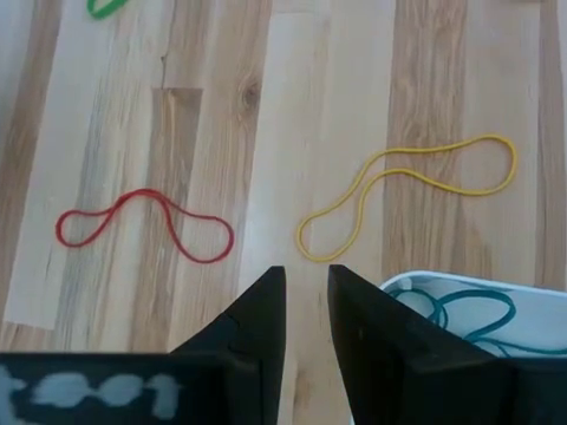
Prompt: How much distance separates the camera from the spot at pixel (430,182) in centimetres? No need to be exact. Number only.
Response: 24

Prompt: How much distance separates the camera from the spot at pixel (464,91) in centimetres? No need to be exact. Number only.
Response: 25

Prompt: How much distance separates the camera from the spot at pixel (385,97) in centimetres? No need to be exact. Number only.
Response: 26

Prompt: How much distance separates the camera from the spot at pixel (77,150) in centimetres? No need to be exact. Number only.
Response: 29

Prompt: How much distance separates the camera from the spot at pixel (50,337) in centimetres? No need to be exact. Number only.
Response: 27

Prompt: How much distance separates the camera from the spot at pixel (326,113) in centimetres? No need to be exact. Number only.
Response: 26

Prompt: What's the 3D distance the spot at pixel (326,113) to the spot at pixel (430,182) in centimetres? No need to be exact. Number only.
Response: 8

Prompt: Estimate the distance from the camera to the spot at pixel (417,183). I need it in centimetres. No need to be exact. Number only.
Response: 24

